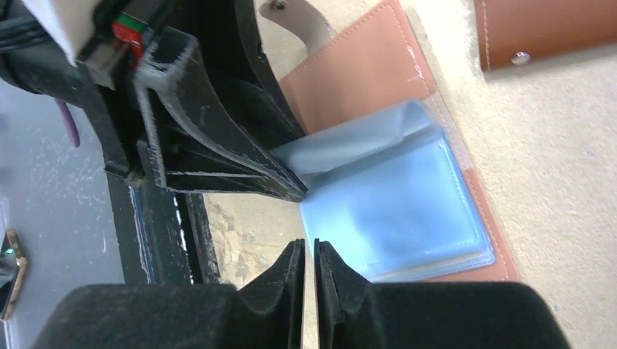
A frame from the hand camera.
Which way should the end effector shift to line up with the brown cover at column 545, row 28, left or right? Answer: right
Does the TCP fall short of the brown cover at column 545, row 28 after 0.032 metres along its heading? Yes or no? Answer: Yes
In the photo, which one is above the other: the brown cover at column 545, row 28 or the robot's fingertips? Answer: The brown cover at column 545, row 28
